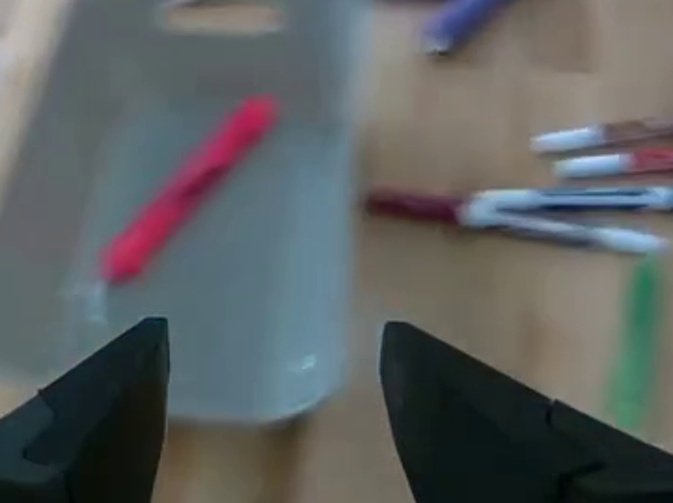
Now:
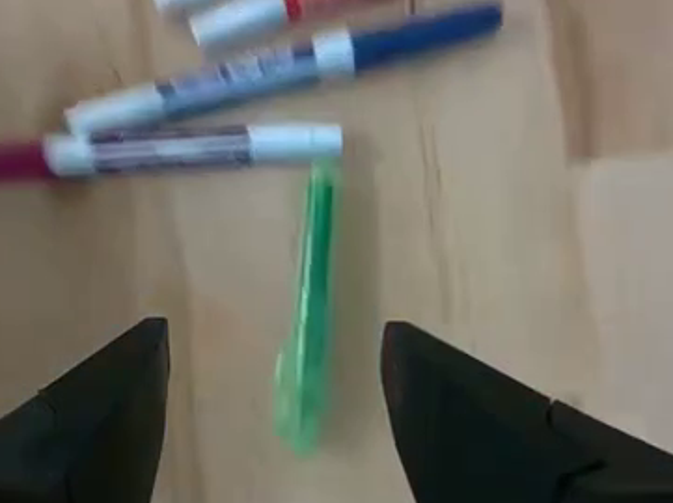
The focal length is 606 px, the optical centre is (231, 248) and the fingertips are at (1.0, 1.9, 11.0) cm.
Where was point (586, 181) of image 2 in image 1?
out of view
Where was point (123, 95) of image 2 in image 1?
[517, 190]
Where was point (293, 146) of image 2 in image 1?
[630, 243]
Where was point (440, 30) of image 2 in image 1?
out of view
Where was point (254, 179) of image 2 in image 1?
[596, 257]
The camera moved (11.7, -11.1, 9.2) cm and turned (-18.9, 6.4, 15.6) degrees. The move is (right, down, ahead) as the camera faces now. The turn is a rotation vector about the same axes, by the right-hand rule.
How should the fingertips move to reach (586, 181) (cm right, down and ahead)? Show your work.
Same point in image 1: out of view, so can't triangulate
Depth ≈ 18.4 cm
Right of the camera = (x − centre x) × depth ÷ focal length = (586 − 231) × 18.4 ÷ 606 = 10.8 cm
Down from the camera = (y − centre y) × depth ÷ focal length = (181 − 248) × 18.4 ÷ 606 = -2.0 cm
From the fingertips = (right, down, depth) − fingertips = (10.8, -2.0, 18.4) − (1.0, 1.9, 11.0) = (9.8, -3.9, 7.4) cm
Is that point where the fingertips would close? no
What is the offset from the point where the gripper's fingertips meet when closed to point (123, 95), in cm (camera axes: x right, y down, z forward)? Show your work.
Same point in image 1: (517, 190)
Lens distortion: small
With the camera's turn undone = (517, 190) rotated by (18.9, -6.4, -15.6) degrees = (409, -91)
Disparity in x = 409 − 123 = 286 px
Pixels from centre = 409 − 231 = 178 px
Depth = (focal length × move right − pixels from centre × move ahead) ÷ disparity = (606 × 11.7 − 178 × 9.2) ÷ 286 = (7090.2 − 1637.6) ÷ 286 = 5452.6 ÷ 286 = 19.1 cm
Right of the camera = (x − centre x) × depth ÷ focal length = (123 − 231) × 19.1 ÷ 606 = -3.4 cm
Down from the camera = (y − centre y) × depth ÷ focal length = (95 − 248) × 19.1 ÷ 606 = -4.8 cm
From the fingertips = (right, down, depth) − fingertips = (-3.4, -4.8, 19.1) − (1.0, 1.9, 11.0) = (-4.4, -6.7, 8.1) cm
Is that point where the fingertips would close? no
